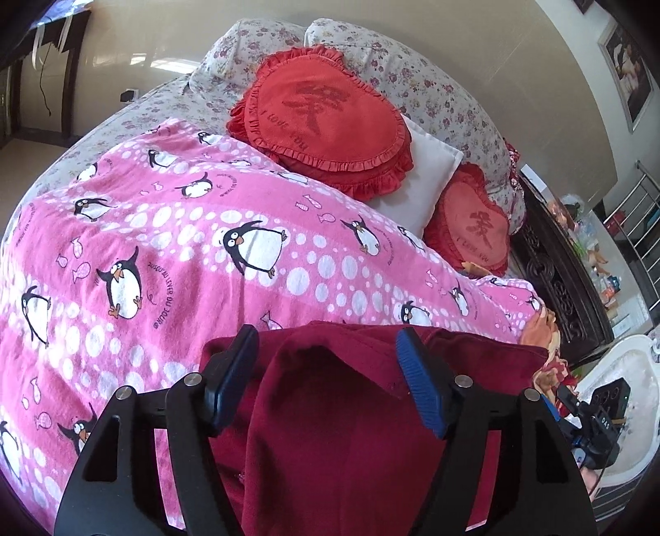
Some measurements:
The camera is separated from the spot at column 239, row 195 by 23 centimetres.
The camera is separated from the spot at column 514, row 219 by 90 centimetres.
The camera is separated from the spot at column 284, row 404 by 14 centimetres.
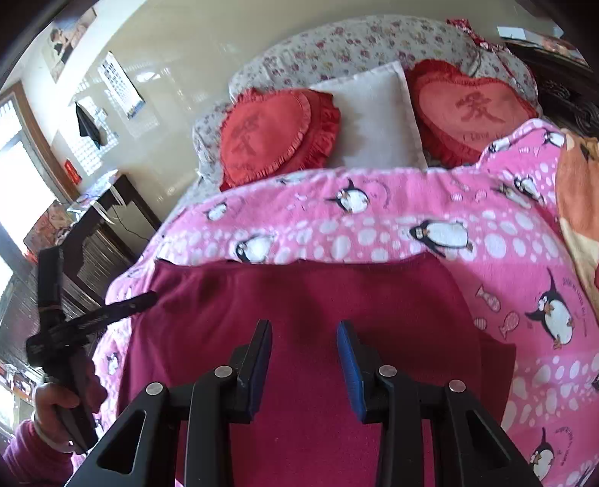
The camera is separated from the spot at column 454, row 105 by 45 centimetres.
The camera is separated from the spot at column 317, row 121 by 50 centimetres.
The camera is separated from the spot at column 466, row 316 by 12 centimetres.
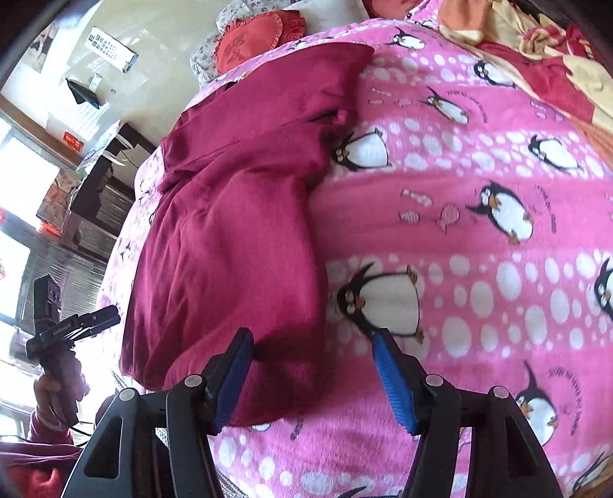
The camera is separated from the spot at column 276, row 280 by 15 centimetres.
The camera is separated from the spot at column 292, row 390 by 12 centimetres.
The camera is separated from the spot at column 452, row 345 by 11 centimetres.
